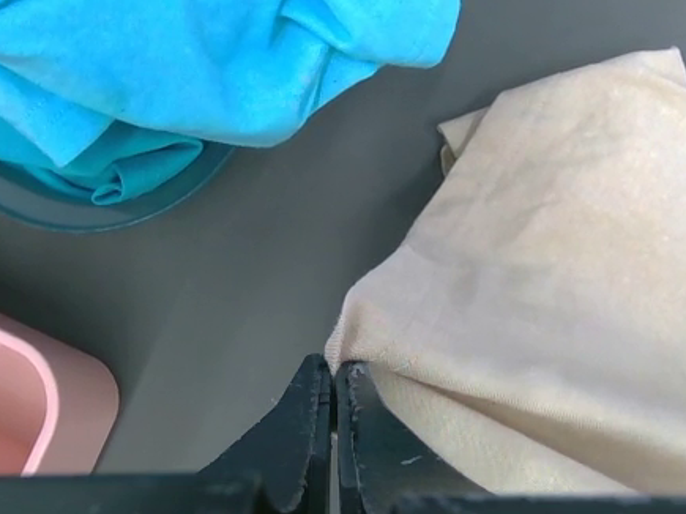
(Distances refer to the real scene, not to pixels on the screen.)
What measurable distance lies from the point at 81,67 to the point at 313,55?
0.252 ft

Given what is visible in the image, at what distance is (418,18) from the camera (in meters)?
0.228

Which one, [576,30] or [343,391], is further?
[576,30]

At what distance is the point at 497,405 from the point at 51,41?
19.9 cm

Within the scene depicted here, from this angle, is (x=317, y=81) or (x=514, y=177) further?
(x=514, y=177)

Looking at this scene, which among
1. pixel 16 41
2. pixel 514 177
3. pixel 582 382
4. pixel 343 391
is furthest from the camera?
pixel 514 177

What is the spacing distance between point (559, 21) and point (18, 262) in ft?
1.033

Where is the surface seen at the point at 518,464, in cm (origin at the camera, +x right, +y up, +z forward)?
(6.5, -7.8, 22.7)

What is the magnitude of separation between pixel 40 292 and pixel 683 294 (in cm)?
32.3

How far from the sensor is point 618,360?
0.277 m

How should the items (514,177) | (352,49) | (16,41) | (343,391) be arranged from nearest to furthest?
1. (343,391)
2. (16,41)
3. (352,49)
4. (514,177)

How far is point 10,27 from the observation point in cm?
17.7

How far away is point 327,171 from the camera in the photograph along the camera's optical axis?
32.5 cm

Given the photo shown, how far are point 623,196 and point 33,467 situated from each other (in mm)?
278

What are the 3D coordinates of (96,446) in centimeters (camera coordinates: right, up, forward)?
(-12.0, -9.3, 29.2)

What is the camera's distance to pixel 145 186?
0.793ft

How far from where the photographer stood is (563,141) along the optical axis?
296 millimetres

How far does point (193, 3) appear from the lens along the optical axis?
195 mm

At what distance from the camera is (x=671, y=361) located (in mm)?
281

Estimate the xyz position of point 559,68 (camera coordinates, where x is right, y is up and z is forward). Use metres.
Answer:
(0.112, 0.097, 0.326)

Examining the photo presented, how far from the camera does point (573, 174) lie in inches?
11.53

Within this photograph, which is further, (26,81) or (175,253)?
(175,253)

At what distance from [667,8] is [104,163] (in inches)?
11.41
